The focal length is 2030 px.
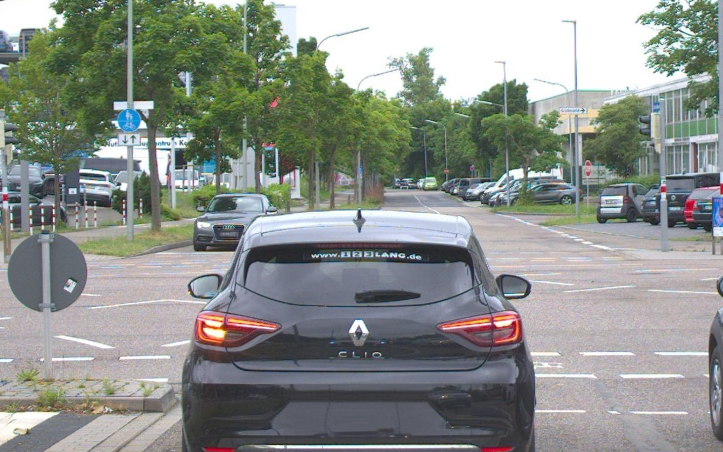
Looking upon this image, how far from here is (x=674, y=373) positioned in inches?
671

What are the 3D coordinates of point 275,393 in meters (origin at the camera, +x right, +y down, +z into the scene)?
(-0.38, 0.74, 9.06)

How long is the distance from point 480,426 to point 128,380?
6443 millimetres

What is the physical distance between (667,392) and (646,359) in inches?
100

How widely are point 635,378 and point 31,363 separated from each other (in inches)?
214

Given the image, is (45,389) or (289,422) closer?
(289,422)

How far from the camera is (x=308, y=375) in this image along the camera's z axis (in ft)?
30.1

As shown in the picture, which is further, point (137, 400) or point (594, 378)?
point (594, 378)

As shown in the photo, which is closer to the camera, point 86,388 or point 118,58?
point 86,388

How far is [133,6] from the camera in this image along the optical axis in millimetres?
56722

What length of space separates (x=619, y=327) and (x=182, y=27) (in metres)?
32.8

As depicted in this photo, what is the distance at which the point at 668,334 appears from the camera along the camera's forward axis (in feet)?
67.6

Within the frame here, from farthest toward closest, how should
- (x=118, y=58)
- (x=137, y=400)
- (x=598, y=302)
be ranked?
(x=118, y=58) → (x=598, y=302) → (x=137, y=400)

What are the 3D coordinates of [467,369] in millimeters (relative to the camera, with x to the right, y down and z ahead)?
(476, 644, 9133)

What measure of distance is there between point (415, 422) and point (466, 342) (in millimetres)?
427

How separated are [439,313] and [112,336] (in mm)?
11752

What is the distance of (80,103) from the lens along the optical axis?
217 feet

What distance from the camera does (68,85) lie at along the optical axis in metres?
65.0

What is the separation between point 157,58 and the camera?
53426mm

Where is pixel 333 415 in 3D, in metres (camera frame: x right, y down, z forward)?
(-0.13, 0.84, 9.07)

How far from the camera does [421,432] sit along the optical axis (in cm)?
919

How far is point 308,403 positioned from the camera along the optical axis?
9102 mm

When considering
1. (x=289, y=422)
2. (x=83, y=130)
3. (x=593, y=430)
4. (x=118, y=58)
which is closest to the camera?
(x=289, y=422)
